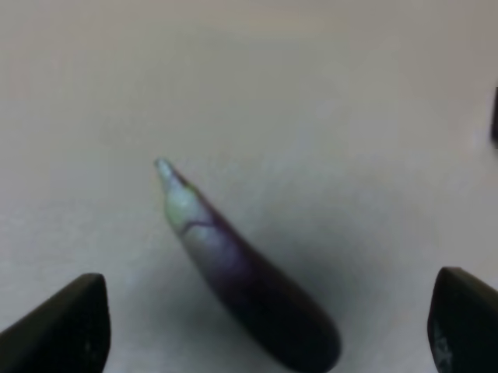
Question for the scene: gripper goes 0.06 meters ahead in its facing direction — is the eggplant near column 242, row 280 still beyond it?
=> yep
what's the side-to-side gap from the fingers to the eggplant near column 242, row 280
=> left by 0.009 meters
